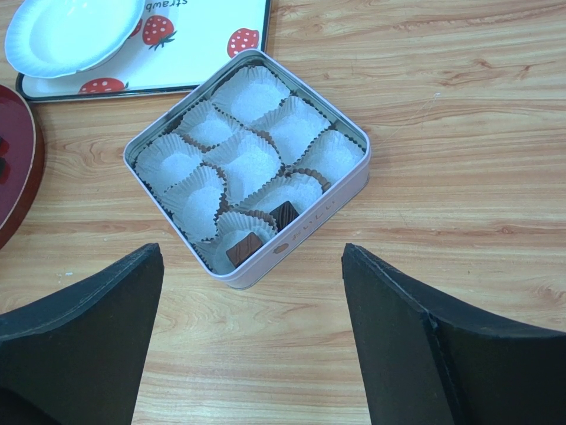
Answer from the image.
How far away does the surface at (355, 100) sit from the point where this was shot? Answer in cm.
42.0
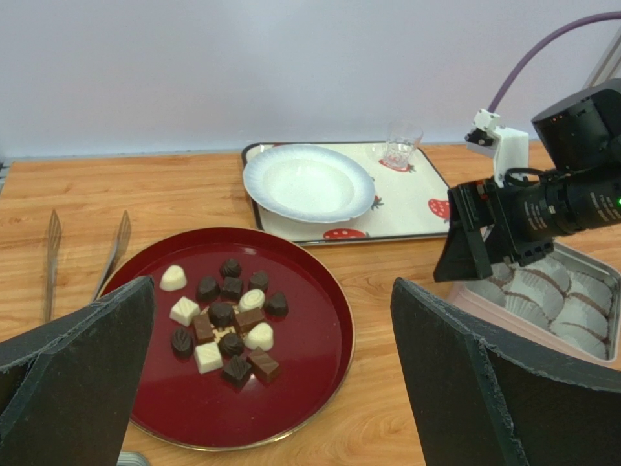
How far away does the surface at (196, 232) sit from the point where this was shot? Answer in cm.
57.3
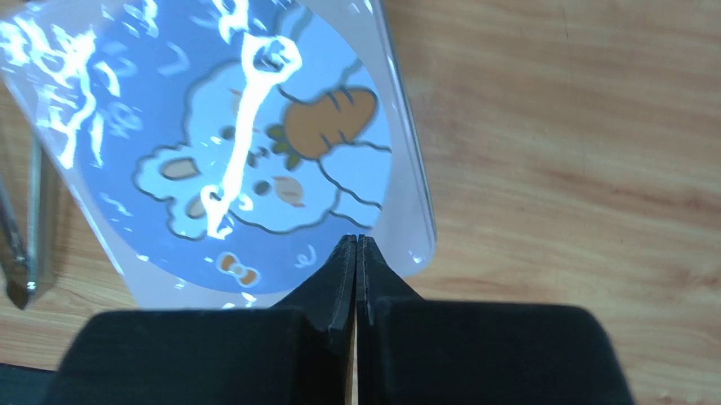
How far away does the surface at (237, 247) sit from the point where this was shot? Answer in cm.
20.0
